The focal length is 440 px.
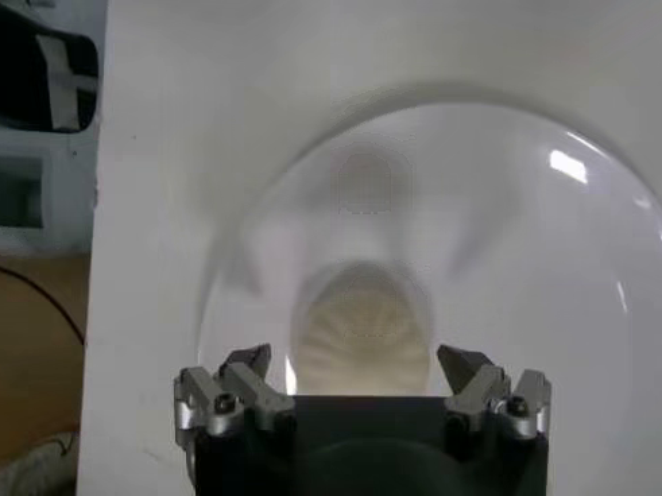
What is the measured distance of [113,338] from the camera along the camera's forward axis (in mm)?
271

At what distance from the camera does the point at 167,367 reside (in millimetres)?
273

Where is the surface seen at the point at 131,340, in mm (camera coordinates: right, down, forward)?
(-123, 57, 272)

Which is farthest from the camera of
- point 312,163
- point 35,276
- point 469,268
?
point 35,276

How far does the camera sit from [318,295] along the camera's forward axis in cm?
27.0

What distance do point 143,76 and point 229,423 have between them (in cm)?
23.1

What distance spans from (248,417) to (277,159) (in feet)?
0.569

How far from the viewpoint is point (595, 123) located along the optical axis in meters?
0.294

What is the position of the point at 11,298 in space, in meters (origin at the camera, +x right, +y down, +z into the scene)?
(-0.668, 0.106, 0.920)

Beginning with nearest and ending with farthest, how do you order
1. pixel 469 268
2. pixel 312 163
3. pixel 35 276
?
pixel 312 163, pixel 469 268, pixel 35 276

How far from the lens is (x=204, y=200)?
277 mm

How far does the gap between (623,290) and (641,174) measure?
8.1 cm

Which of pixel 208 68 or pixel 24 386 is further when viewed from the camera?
pixel 24 386

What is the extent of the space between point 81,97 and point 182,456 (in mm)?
694

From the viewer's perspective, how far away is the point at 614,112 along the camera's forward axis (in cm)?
29.5

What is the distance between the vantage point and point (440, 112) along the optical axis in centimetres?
25.9

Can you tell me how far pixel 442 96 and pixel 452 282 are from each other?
122mm

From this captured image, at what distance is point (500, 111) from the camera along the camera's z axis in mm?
259

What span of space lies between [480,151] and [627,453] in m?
0.221

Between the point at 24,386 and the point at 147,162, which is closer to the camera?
the point at 147,162

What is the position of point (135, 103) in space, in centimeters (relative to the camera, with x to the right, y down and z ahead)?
(-12.2, -9.1, 27.6)

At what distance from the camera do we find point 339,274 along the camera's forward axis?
0.272m

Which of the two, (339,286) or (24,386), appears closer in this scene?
(339,286)
